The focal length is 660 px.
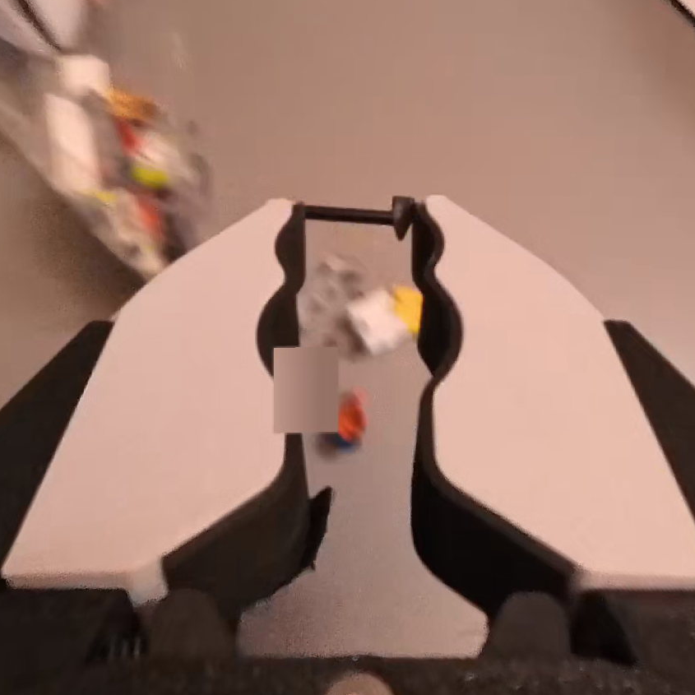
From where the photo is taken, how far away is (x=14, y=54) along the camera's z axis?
22.5 cm

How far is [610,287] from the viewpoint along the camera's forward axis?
26.1 cm

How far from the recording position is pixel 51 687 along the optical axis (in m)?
0.056

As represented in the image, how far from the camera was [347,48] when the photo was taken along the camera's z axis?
296 mm

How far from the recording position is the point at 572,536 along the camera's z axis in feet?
0.228

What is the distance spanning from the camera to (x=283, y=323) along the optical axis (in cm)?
10.2

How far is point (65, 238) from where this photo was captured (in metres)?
0.267

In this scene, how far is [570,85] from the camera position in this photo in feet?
0.950
